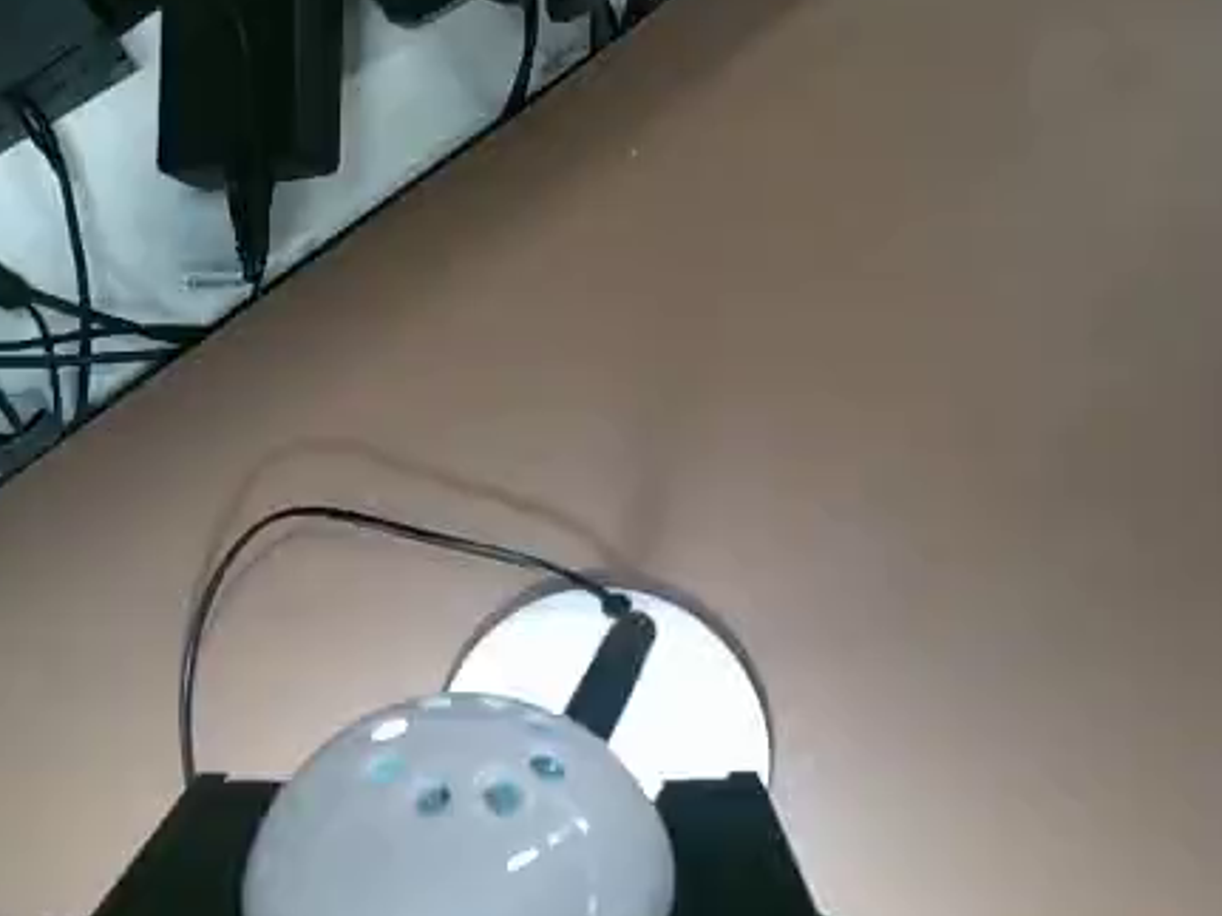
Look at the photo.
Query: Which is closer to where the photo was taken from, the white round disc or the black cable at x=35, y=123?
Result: the white round disc
